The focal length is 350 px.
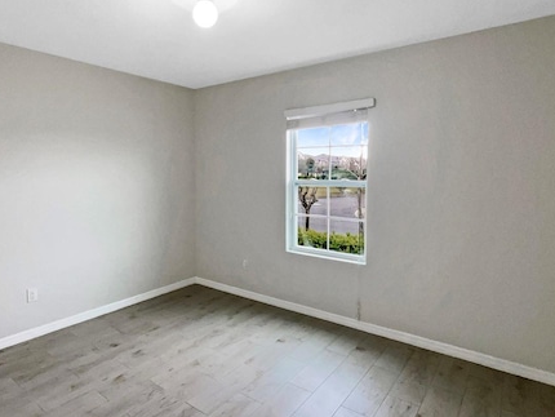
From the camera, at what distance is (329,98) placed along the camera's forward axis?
136 inches

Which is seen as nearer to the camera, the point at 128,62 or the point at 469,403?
the point at 469,403

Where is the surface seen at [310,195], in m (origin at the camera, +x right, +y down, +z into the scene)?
(0.34, -0.13, 3.78)

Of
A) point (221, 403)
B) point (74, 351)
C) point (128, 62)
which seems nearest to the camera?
point (221, 403)

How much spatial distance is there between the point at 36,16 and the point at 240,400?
2.94m

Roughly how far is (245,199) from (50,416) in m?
2.72

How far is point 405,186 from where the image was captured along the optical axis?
3064 mm

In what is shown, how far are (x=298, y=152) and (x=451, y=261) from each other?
5.98ft

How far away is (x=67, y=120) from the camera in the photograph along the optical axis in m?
3.21

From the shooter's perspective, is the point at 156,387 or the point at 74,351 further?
the point at 74,351

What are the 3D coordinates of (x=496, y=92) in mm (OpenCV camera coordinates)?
(1558, -827, 2662)

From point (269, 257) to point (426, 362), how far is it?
185 cm

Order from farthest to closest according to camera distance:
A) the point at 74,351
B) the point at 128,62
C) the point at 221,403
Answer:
the point at 128,62 → the point at 74,351 → the point at 221,403

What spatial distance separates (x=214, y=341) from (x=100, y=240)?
1.62 meters

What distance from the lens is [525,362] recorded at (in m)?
2.60

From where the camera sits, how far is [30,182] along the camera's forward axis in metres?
2.96

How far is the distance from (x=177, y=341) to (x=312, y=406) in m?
1.38

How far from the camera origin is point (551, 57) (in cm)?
248

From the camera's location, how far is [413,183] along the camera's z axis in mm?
3025

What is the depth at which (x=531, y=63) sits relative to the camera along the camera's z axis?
254 centimetres

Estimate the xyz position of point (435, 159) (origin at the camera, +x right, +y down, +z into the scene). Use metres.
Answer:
(1.26, -0.39, 2.92)

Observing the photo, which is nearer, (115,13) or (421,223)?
(115,13)

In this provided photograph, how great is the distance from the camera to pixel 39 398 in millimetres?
2173
